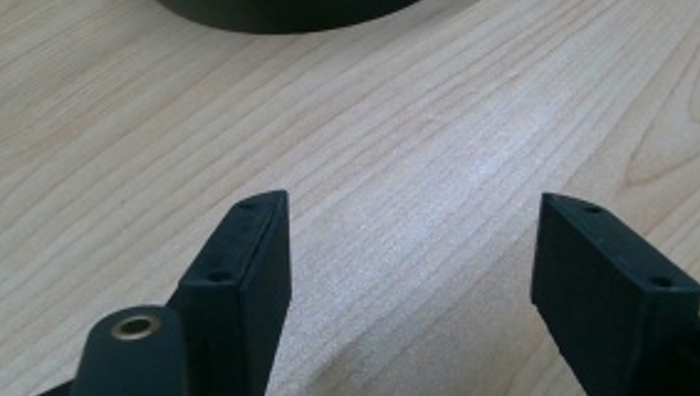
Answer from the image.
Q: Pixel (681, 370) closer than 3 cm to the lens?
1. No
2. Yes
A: 1
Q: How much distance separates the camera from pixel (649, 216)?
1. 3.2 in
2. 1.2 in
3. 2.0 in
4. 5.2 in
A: 4
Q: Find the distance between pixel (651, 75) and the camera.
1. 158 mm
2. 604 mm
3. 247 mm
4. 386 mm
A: 1
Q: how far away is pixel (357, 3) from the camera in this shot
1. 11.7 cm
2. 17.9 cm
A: 2
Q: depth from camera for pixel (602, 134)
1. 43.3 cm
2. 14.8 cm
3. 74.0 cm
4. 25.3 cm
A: 2
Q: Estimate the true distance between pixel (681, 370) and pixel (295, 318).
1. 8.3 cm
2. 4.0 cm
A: 1
